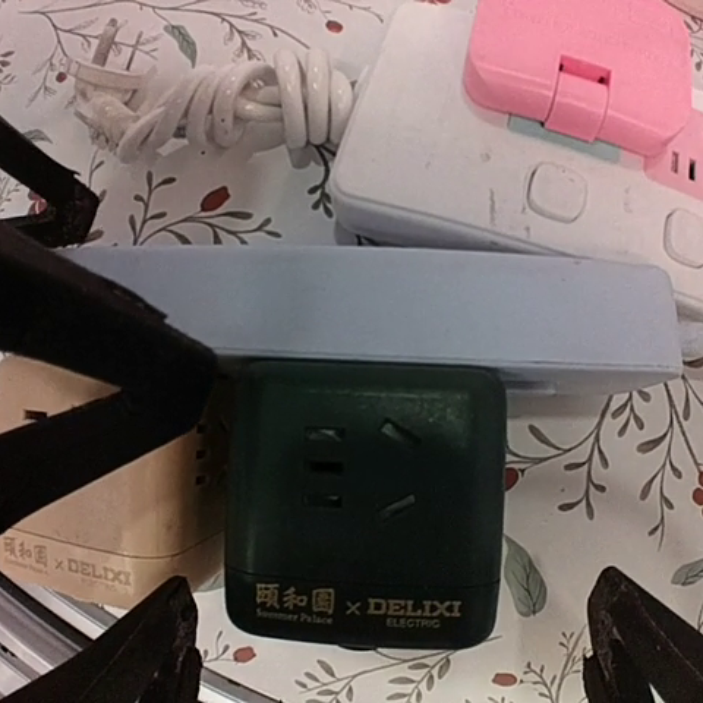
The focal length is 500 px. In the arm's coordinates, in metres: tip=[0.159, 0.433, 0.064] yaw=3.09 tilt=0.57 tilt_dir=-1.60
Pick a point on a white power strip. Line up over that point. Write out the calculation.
White power strip: at (434, 169)
Spot straight below the gripper: (391, 607)
Error right in the image ≈ 0.014 m
Error up in the image ≈ 0.104 m
Image right, in the arm's axes = (cos(yaw), sin(yaw)) = (cos(3.09), sin(3.09)) = (-0.999, 0.052)
Image up, in the arm's axes = (-sin(yaw), cos(yaw)) = (-0.052, -0.999)
Move = error right · image right + error up · image up = 0.014 · (-0.999, 0.052) + 0.104 · (-0.052, -0.999) = (-0.019, -0.103) m
Target = tip + move = (0.159, 0.433) + (-0.019, -0.103) = (0.140, 0.330) m
Length of the move = √((-0.019)² + (-0.103)²) = 0.105 m
Lined up to begin with (within 0.02 m)? 0.105 ≥ 0.02, so no
